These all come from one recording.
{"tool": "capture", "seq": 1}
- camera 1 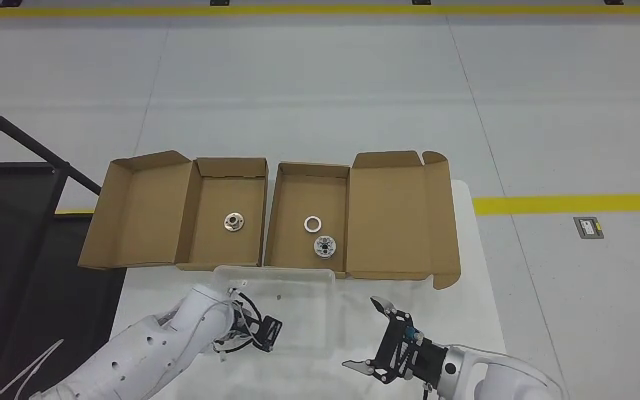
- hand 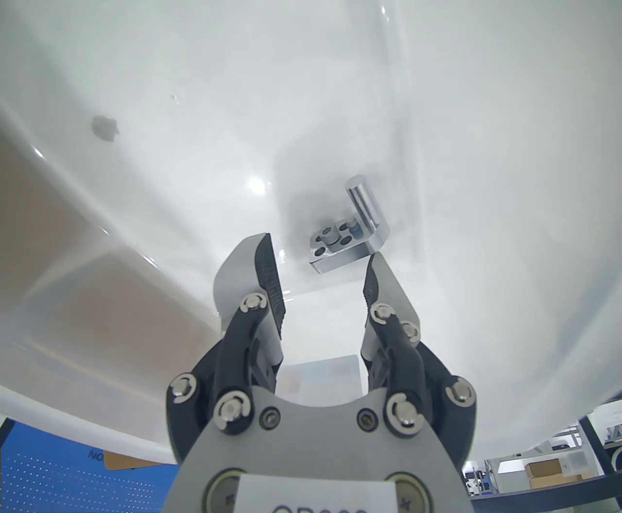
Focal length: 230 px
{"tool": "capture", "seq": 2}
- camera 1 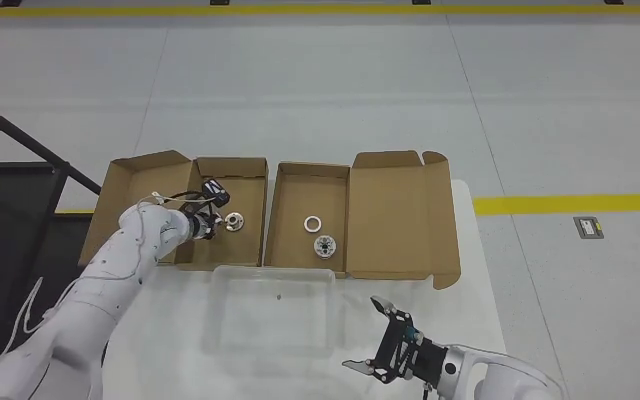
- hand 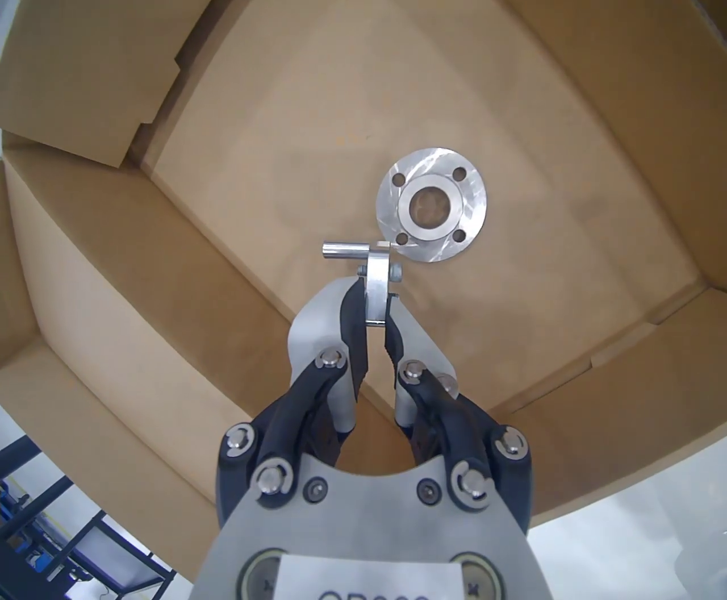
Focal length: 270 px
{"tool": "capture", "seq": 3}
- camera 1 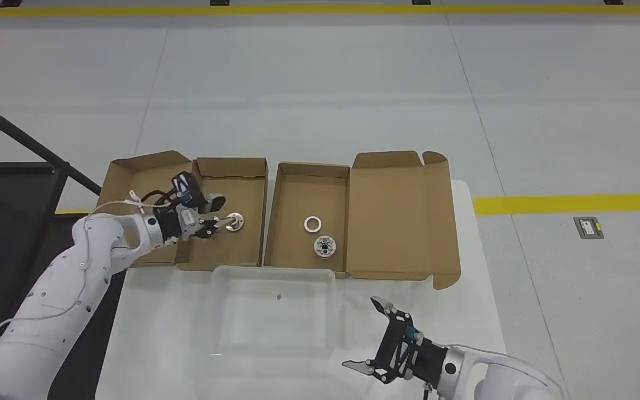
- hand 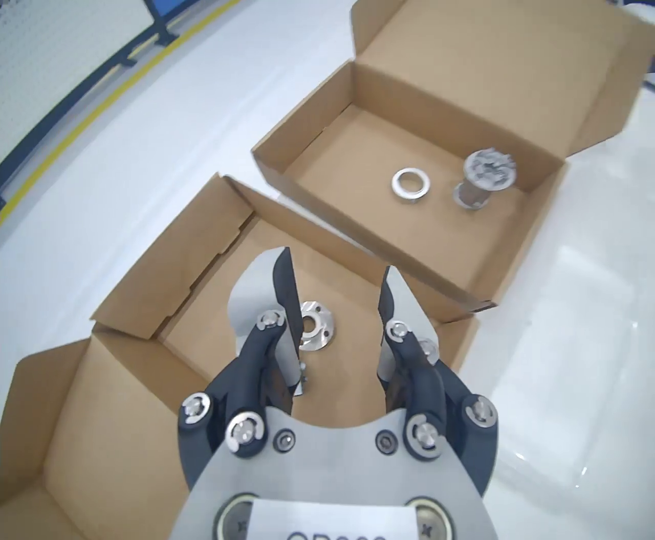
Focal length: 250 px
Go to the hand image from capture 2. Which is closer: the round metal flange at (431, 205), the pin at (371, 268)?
the pin
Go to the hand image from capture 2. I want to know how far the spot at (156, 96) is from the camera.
152 millimetres
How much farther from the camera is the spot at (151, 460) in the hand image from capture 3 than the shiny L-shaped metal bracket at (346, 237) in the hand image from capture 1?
101 millimetres
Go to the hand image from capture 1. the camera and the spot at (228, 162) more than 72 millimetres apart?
yes
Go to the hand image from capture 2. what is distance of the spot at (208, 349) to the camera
147 millimetres
